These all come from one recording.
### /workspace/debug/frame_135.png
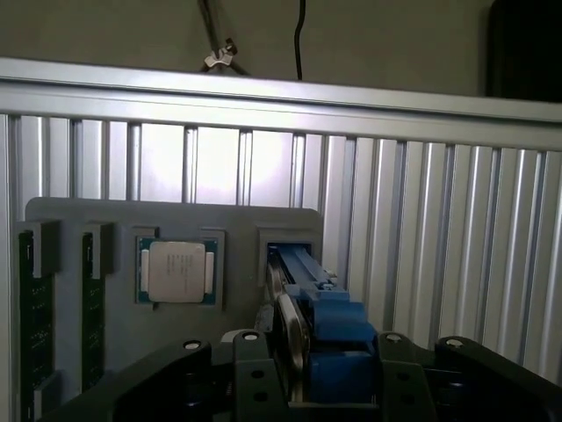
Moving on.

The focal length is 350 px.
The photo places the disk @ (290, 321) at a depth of 4.9 inches.
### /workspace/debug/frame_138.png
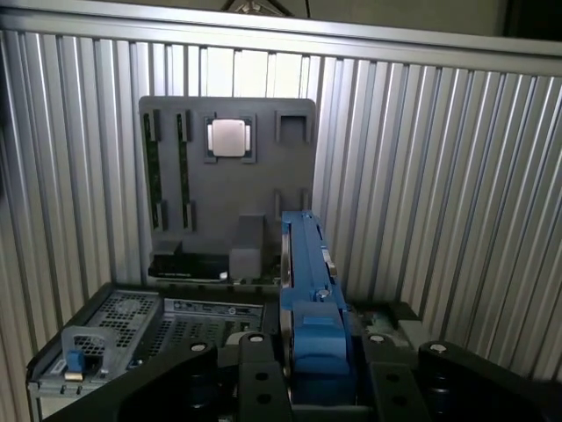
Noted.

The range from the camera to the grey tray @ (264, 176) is 16.8 inches.
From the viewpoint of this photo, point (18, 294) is 18.6 inches away.
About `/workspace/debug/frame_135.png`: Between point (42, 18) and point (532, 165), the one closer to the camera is point (532, 165).
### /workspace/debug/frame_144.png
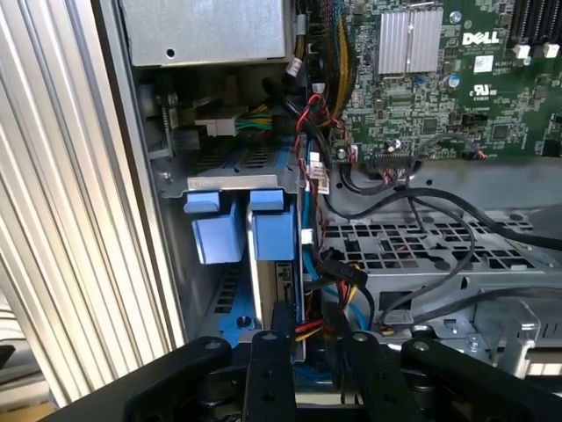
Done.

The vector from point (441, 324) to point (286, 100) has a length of 7.9 inches.
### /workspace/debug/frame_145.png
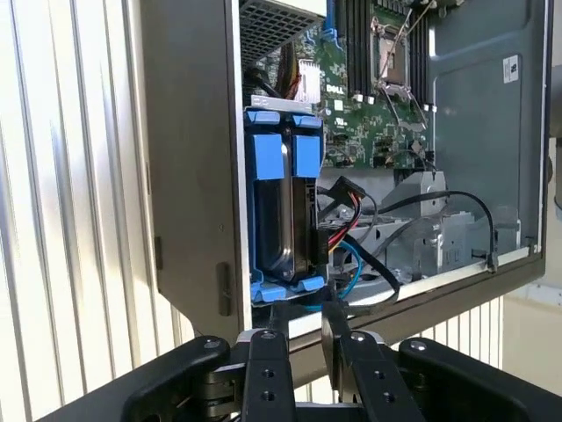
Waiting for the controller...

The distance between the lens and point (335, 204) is 10.1 inches.
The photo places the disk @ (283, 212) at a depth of 8.9 inches.
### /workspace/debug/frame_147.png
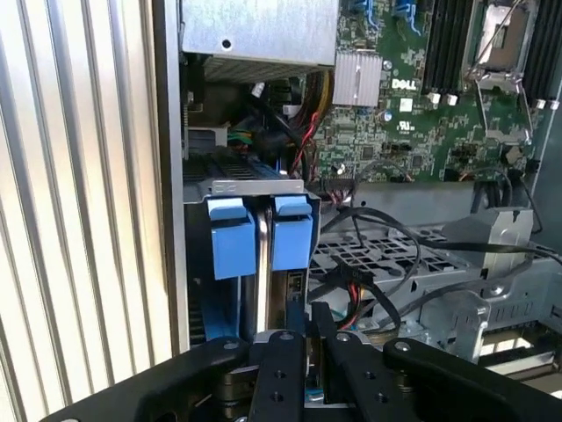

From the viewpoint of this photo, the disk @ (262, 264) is 7.1 inches away.
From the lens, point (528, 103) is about 14.1 inches away.
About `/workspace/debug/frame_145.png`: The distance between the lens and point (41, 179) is 11.1 inches.
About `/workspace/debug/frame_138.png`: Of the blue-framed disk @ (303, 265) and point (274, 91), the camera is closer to the blue-framed disk @ (303, 265).
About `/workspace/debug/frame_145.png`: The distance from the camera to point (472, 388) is 3.7 inches.
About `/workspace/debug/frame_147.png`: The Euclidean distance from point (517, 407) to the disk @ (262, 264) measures 4.8 inches.
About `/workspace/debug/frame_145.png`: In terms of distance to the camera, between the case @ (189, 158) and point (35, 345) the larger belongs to point (35, 345).
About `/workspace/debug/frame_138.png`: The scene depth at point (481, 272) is 19.0 inches.
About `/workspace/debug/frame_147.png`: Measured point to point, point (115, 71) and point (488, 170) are 15.1 inches apart.
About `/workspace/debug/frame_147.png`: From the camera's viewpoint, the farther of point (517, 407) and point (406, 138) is point (406, 138).
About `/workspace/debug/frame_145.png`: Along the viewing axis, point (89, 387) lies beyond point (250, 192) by 2.4 inches.
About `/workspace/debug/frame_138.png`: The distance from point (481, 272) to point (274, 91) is 14.7 inches.
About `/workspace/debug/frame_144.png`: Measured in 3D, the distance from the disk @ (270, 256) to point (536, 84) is 10.0 inches.
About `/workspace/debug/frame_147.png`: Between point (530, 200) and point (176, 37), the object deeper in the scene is point (530, 200).
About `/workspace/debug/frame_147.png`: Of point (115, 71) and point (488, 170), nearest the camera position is point (115, 71).
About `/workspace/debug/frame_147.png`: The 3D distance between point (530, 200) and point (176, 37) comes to 17.3 inches.
